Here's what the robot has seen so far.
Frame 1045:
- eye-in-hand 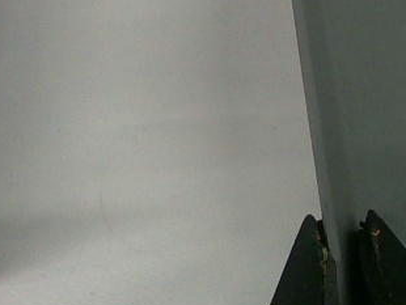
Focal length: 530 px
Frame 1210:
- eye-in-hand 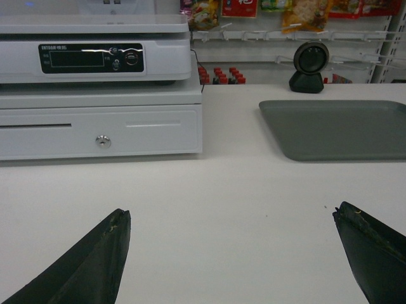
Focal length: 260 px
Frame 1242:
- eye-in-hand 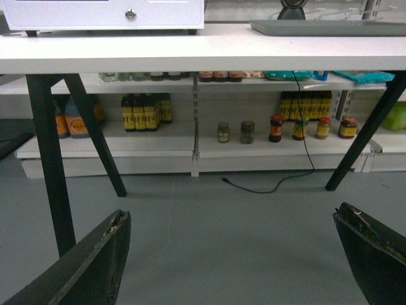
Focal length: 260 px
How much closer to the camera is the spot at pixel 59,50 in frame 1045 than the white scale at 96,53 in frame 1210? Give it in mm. 118 mm
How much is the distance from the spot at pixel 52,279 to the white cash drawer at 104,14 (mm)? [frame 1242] 585 mm
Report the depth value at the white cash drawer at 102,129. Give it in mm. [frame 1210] 374 mm
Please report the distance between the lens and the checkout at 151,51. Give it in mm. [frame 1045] 205 mm
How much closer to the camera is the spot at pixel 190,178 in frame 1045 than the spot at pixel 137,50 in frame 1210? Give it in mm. 149 mm
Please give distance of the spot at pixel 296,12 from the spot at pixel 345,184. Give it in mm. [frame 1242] 886 mm
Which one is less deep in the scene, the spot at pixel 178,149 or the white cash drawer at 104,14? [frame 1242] The white cash drawer at 104,14
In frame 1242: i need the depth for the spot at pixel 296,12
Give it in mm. 866 mm
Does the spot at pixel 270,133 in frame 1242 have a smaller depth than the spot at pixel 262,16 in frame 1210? No
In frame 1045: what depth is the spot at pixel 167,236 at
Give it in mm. 174 mm
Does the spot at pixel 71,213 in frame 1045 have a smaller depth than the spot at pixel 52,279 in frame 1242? No
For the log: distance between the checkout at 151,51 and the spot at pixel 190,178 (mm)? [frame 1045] 55 mm
